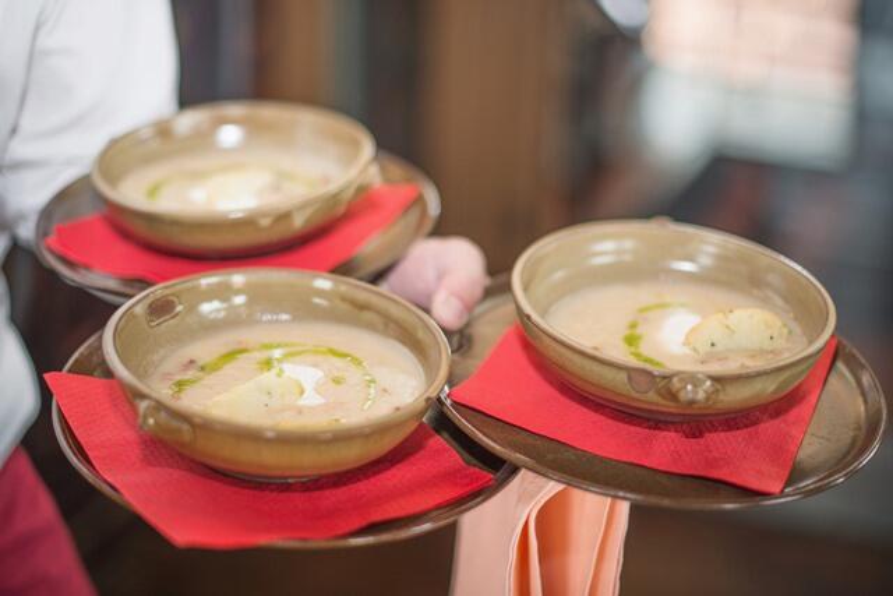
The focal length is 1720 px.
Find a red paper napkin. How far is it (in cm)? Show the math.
Location: (250, 503)
Edges: (87, 452), (489, 482)
Apparent size = √((489 − 87)² + (482 − 452)²) = 403 px
True size ≈ 18.4 cm
Depth = focal length × true size / apparent size = 1720 × 18.4 / 403 = 78.5 cm
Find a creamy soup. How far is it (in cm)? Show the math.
Location: (292, 374)
Edges: (149, 380), (423, 374)
Apparent size = √((423 − 149)² + (380 − 374)²) = 274 px
True size ≈ 13.2 cm
Depth = focal length × true size / apparent size = 1720 × 13.2 / 274 = 82.9 cm
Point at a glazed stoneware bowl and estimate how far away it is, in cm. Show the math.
Location: (267, 303)
Edges: (102, 348), (445, 381)
Apparent size = √((445 − 102)² + (381 − 348)²) = 345 px
True size ≈ 16.6 cm
Depth = focal length × true size / apparent size = 1720 × 16.6 / 345 = 82.8 cm
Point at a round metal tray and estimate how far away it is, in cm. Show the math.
Location: (357, 538)
Edges: (56, 420), (491, 496)
Apparent size = √((491 − 56)² + (496 − 420)²) = 442 px
True size ≈ 20.7 cm
Depth = focal length × true size / apparent size = 1720 × 20.7 / 442 = 80.6 cm
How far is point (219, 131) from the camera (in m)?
1.10
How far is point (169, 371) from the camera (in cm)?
82.8
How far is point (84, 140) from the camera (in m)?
1.06
